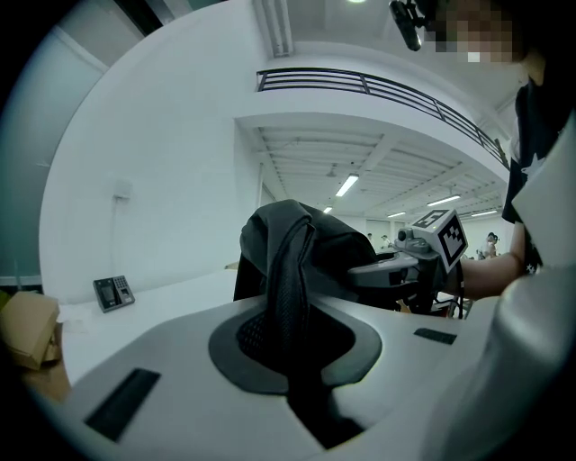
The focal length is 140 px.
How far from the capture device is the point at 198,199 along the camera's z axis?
982mm

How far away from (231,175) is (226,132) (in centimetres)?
48.2

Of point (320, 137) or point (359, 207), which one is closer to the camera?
point (320, 137)

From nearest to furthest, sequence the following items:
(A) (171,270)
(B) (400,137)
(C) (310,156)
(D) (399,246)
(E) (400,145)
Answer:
(D) (399,246) → (A) (171,270) → (B) (400,137) → (E) (400,145) → (C) (310,156)

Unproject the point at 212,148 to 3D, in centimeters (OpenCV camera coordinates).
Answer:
(-70.7, -75.6, 105.9)

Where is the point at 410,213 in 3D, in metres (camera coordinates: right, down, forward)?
(5.373, -0.676, 4.787)

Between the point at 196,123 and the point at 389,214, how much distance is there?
6.81 meters

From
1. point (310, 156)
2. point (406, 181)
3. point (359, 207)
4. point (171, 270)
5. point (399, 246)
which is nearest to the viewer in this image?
point (399, 246)

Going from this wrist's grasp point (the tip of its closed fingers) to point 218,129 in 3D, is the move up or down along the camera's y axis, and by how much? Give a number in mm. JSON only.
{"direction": "up", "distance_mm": 1034}

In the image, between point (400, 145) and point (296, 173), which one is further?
point (296, 173)

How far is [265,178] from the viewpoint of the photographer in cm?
310.6

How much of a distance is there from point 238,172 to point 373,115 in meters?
1.77

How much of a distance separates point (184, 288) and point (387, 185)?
181.63 inches

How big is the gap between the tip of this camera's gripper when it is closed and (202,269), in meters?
1.25

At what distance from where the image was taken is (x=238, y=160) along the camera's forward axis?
5.161 ft

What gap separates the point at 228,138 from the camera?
1.26m

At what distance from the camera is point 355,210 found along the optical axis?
19.709ft

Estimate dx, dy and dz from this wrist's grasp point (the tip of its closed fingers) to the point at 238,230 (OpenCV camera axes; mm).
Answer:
(-694, -29, 1693)

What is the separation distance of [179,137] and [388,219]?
701.6 centimetres

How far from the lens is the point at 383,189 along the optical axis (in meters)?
3.62

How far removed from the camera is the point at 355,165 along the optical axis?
8.467ft

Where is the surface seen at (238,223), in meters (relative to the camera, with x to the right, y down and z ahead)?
(-0.683, -0.073, 1.761)

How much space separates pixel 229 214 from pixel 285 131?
1546mm

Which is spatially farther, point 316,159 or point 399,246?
point 316,159

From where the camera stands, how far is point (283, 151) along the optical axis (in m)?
2.42

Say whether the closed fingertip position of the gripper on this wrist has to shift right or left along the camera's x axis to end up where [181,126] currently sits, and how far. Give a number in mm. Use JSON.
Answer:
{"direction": "left", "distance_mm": 755}

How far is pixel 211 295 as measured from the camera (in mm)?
706
